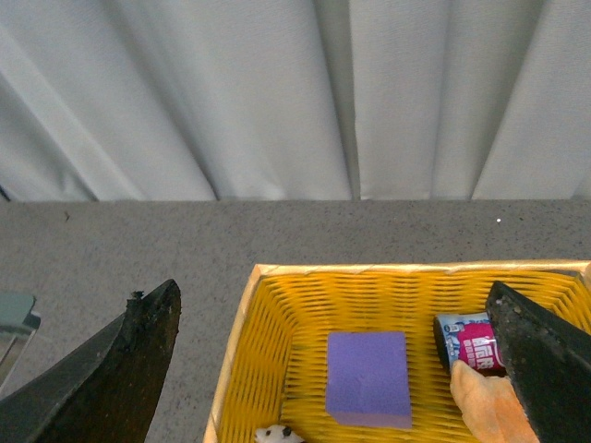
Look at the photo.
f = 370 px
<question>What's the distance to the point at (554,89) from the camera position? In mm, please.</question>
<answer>282 mm</answer>
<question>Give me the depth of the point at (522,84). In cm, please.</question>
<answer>28.1 cm</answer>
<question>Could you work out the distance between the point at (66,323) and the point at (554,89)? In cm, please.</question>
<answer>54.1 cm</answer>
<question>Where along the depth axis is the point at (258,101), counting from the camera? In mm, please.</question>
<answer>353 mm</answer>
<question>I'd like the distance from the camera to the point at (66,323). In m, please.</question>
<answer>0.432 m</answer>
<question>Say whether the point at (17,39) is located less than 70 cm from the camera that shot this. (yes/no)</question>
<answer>yes</answer>
